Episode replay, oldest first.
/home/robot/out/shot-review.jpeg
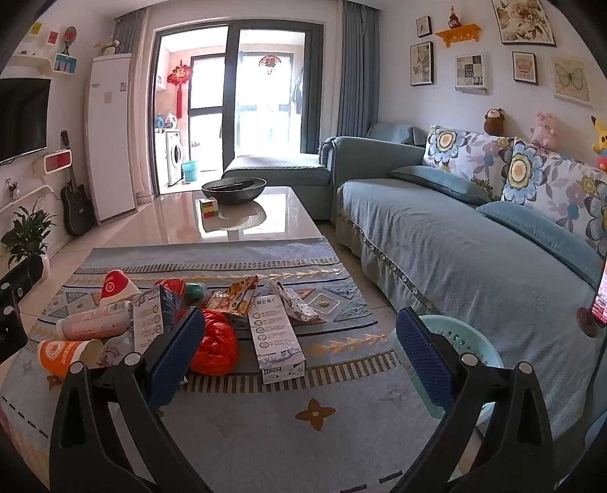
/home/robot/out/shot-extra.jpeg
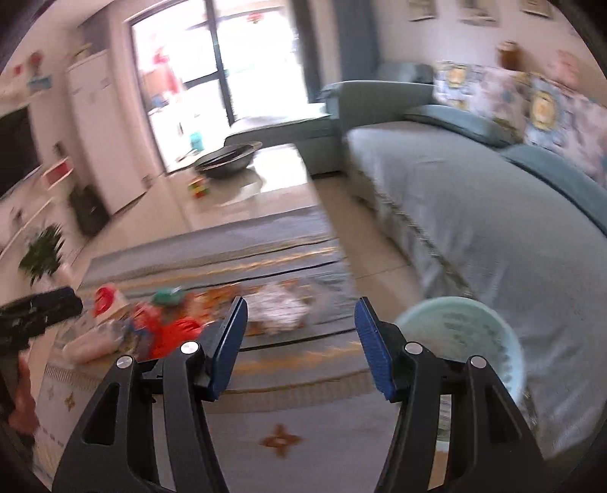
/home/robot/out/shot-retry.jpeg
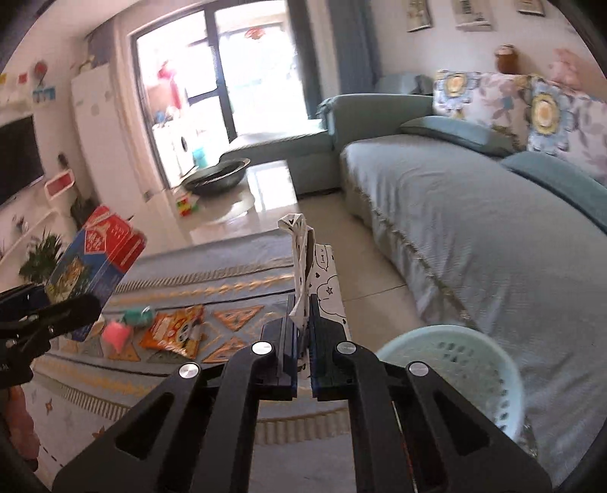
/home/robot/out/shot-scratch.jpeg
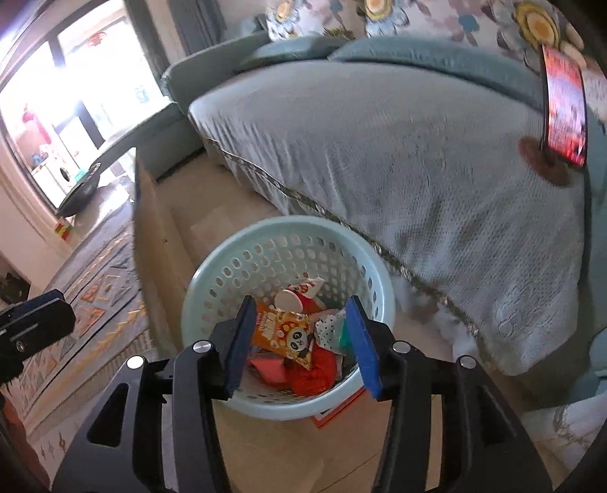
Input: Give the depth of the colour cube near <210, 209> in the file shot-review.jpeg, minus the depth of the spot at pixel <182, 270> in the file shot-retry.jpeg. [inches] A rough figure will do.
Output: 12
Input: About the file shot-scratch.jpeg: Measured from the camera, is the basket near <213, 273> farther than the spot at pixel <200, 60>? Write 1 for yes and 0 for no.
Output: 0
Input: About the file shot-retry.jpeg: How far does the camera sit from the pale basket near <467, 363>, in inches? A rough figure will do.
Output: 11
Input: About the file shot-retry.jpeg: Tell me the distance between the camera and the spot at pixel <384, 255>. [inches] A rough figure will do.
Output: 36
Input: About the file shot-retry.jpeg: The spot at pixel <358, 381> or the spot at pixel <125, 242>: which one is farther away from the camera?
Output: spot at pixel <125, 242>
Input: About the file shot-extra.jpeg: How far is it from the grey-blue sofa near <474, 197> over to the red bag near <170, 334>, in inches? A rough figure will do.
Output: 26
